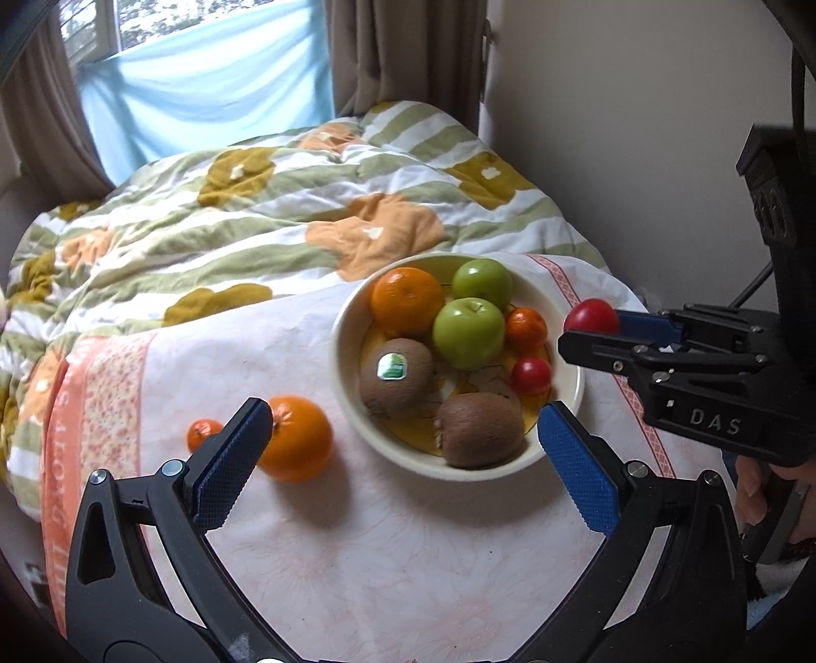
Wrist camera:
### Is the kiwi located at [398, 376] narrower than 10 centimeters or not?
yes

### The cloth located at [245, 74] stays put; if you carried the kiwi there, would you move it right or left across the image?
left

### Which way does the kiwi need to move relative to the camera to reach the cloth located at [245, 74], farther or closer?
farther

### vertically in the picture, does the cloth located at [245, 74] go down or up to reach the kiwi?
down

